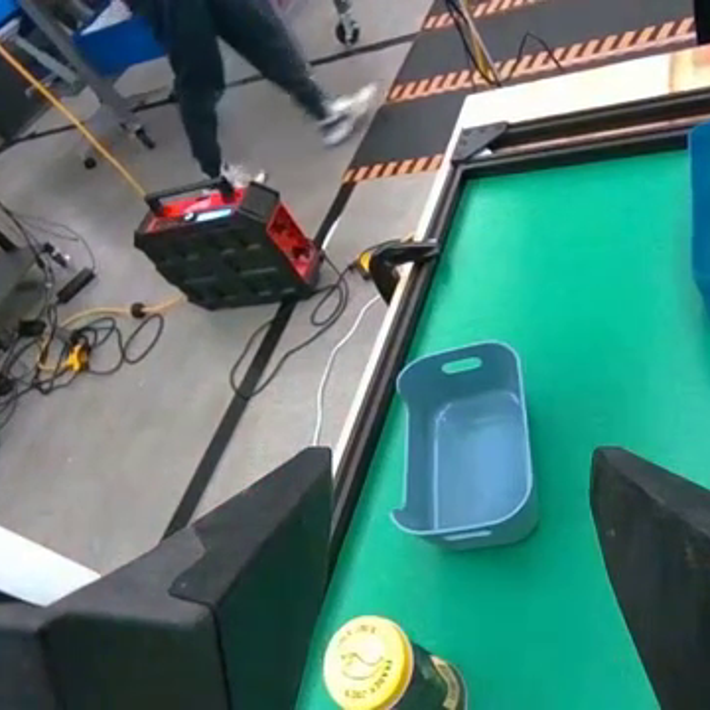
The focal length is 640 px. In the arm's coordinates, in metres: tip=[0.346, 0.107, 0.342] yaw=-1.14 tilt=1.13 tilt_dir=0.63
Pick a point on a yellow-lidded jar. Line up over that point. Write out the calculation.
Yellow-lidded jar: at (369, 667)
Where the gripper would land: below the image
Offset right in the image ≈ -0.132 m
Offset up in the image ≈ 0.051 m
Image right, in the arm's axes = (cos(yaw), sin(yaw)) = (cos(-1.14), sin(-1.14)) = (0.418, -0.909)
Image up, in the arm's axes = (-sin(yaw), cos(yaw)) = (0.909, 0.418)
Move = offset right × image right + offset up × image up = -0.132 × (0.418, -0.909) + 0.051 × (0.909, 0.418) = (-0.009, 0.141) m
Target = tip + move = (0.346, 0.107) + (-0.009, 0.141) = (0.337, 0.248) m
Length of the move = √((-0.009)² + 0.141²) = 0.141 m
Already lined up (within 0.02 m)? 0.141 ≥ 0.02, so no
